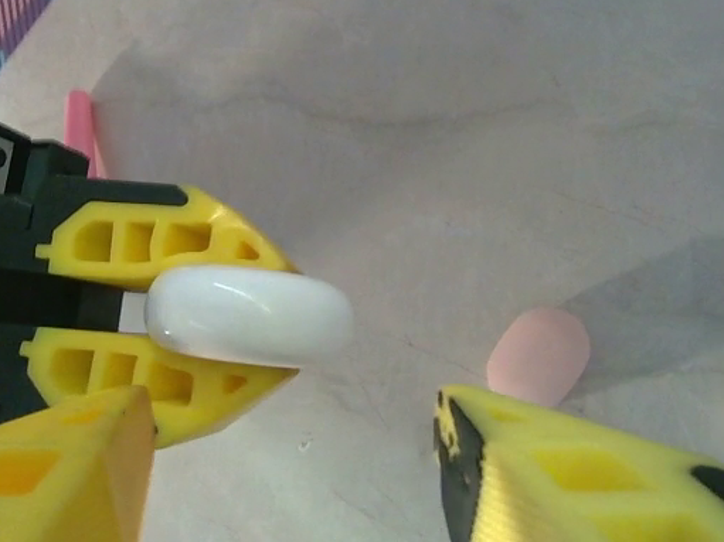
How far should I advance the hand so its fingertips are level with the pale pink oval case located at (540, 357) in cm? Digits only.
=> 17.2
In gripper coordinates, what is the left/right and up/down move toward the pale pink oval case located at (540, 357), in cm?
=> right 14.1 / down 14.0
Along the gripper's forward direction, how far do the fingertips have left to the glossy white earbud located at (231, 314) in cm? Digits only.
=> 3.1
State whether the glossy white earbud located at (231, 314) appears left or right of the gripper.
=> left
